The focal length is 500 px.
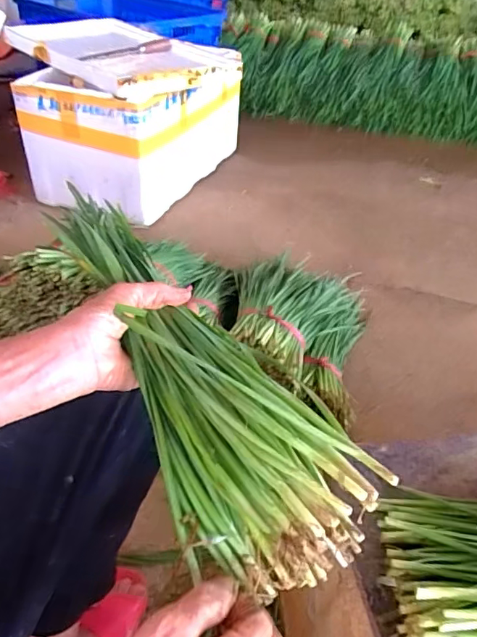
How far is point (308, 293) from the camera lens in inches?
37.73

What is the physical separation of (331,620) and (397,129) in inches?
81.68

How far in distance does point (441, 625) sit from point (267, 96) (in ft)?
7.196

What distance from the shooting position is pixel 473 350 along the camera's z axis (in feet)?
3.518

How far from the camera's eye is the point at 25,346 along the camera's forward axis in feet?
1.178

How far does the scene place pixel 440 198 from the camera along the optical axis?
5.286 feet

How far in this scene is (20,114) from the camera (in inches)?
50.54

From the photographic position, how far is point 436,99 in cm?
204.6

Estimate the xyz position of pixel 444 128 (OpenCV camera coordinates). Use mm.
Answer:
(851, -782, 2066)

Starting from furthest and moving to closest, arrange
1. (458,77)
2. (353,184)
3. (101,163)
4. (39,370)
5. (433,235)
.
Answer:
1. (458,77)
2. (353,184)
3. (433,235)
4. (101,163)
5. (39,370)

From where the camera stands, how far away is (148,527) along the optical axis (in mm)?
719

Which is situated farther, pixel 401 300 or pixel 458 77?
pixel 458 77

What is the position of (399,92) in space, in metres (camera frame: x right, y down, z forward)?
(0.662, -0.930, 2.063)

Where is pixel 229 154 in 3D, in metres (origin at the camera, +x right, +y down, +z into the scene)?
(-0.033, -0.586, 1.796)

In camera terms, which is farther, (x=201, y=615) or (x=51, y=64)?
(x=51, y=64)

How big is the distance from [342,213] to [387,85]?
87.0 centimetres

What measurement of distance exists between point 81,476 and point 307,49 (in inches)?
87.80

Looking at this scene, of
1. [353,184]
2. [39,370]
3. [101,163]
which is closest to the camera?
[39,370]

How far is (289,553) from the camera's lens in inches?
11.19

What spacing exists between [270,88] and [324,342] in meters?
1.639

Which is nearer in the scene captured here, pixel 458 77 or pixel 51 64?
pixel 51 64

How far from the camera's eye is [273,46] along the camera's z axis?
219.0 cm

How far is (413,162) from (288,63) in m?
0.735
